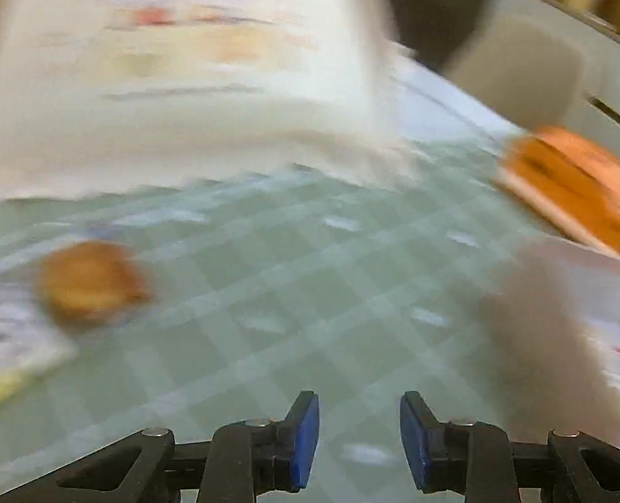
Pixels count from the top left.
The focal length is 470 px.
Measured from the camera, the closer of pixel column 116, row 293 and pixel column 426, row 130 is pixel column 116, row 293.
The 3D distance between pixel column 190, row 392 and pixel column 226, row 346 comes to 4 centimetres.
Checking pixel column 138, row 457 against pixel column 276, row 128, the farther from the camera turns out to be pixel column 276, row 128.
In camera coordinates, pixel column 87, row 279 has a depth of 24 centimetres.
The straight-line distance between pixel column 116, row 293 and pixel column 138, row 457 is 18 centimetres.
